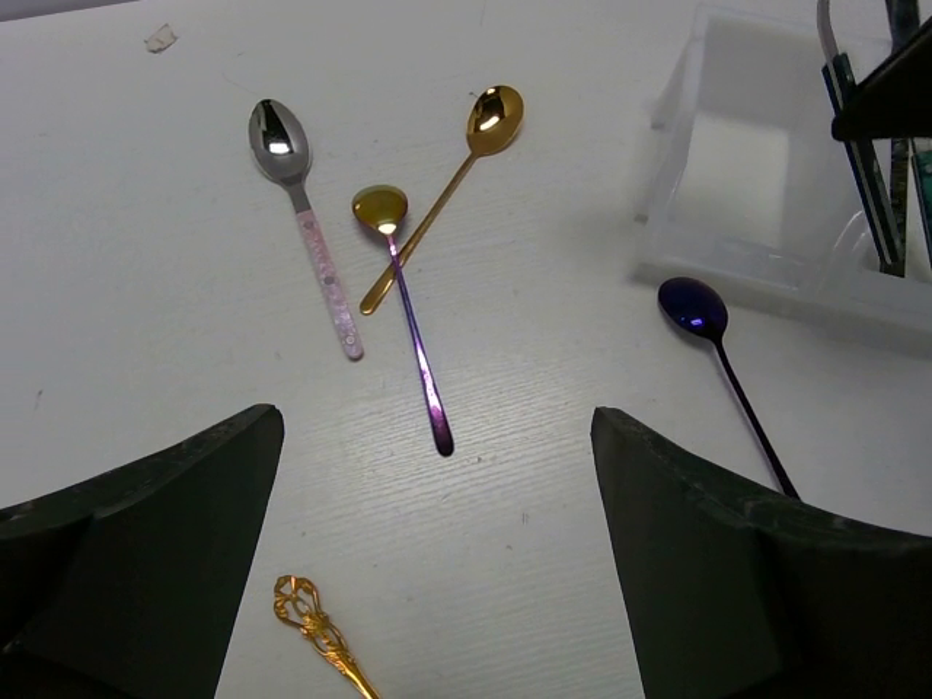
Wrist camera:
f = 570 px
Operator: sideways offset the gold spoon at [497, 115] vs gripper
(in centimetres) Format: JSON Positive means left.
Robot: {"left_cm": -3.5}
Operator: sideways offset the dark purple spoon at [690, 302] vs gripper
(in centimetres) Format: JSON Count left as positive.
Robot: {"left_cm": -16.3}
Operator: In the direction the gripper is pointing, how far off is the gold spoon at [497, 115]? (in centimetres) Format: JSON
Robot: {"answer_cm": 32.8}
